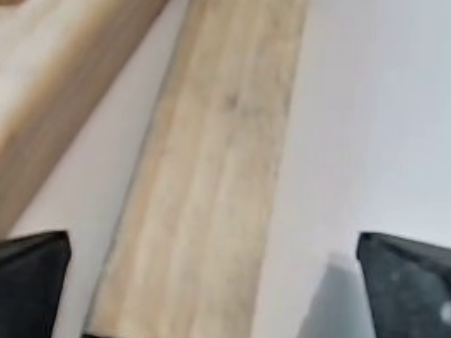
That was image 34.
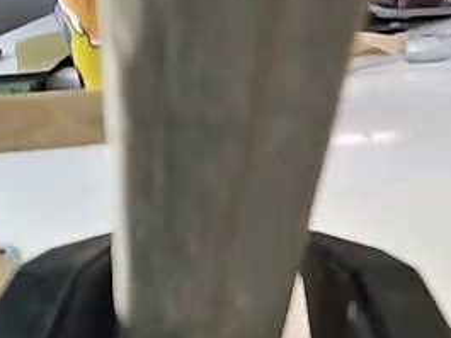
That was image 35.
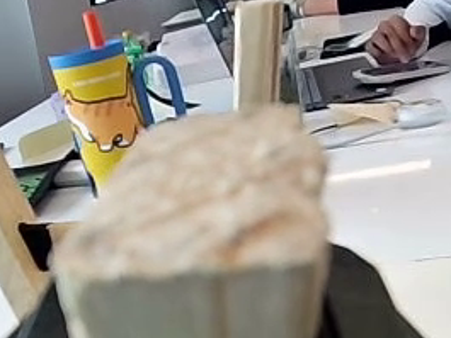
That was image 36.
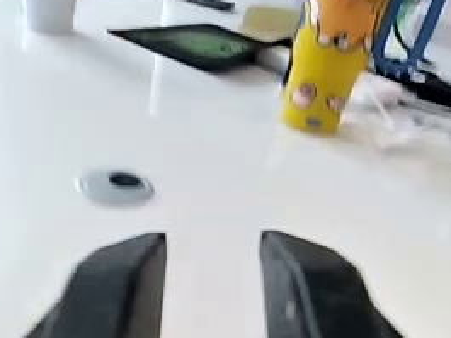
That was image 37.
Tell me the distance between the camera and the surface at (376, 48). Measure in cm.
56.8
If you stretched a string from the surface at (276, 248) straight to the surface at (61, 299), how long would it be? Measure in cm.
3.5
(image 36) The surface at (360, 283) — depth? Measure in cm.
7.2
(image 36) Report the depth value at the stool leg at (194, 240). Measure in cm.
6.0
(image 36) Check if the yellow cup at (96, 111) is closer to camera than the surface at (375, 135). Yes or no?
yes
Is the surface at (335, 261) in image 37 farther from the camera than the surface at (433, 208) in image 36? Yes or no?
no
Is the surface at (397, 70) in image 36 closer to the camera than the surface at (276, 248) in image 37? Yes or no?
no
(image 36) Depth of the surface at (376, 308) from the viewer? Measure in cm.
6.7
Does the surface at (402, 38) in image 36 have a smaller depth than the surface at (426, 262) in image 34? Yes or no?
no
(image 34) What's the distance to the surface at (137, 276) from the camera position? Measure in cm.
8.8
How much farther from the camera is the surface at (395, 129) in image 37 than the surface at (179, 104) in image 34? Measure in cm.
53.8
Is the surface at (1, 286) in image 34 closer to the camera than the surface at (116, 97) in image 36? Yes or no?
yes
